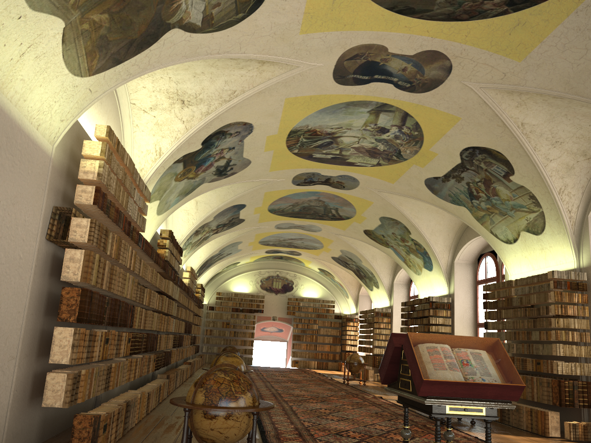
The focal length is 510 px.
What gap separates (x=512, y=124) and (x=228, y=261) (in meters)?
24.6

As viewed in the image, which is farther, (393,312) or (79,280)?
(393,312)

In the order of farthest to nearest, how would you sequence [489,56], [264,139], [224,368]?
[264,139] > [489,56] > [224,368]

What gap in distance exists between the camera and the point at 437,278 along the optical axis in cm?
2116

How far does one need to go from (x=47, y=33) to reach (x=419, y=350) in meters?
5.71

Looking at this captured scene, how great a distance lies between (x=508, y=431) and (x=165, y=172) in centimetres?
1026

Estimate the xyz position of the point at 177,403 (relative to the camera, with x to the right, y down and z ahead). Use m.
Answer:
(-1.36, 1.98, 5.90)

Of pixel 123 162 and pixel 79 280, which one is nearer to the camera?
pixel 79 280

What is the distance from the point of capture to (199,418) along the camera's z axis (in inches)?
232

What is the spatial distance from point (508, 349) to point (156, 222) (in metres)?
10.4

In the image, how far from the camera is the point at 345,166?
16800mm

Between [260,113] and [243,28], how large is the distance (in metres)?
3.69

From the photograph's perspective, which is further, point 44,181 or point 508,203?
point 508,203

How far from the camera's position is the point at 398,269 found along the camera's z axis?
27.3 meters

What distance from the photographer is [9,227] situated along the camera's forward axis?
19.5ft

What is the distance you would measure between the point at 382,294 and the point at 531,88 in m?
19.8

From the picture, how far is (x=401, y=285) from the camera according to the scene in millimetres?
27991

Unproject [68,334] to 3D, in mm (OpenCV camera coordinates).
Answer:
(-3135, 1424, 7064)

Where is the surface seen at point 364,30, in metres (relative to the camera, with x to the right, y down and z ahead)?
(1.27, -3.71, 9.42)

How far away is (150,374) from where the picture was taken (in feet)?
59.2

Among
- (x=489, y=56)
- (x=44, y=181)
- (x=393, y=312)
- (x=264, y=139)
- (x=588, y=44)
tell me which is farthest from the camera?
(x=393, y=312)

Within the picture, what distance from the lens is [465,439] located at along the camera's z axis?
10.4 meters

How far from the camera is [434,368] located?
239 inches
